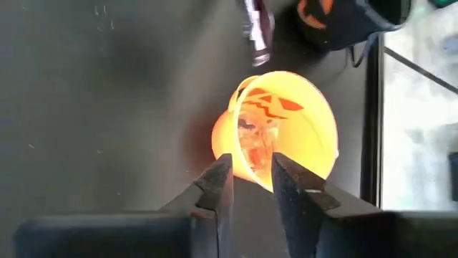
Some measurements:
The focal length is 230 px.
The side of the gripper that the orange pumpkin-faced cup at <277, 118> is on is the right.
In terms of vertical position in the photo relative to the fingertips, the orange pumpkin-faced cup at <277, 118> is further up.
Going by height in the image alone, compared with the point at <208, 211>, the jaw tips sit higher.
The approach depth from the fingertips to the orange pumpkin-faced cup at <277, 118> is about 23.8 centimeters.
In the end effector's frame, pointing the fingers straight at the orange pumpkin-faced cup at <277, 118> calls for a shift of 6.2 centimeters right and 5.5 centimeters down.
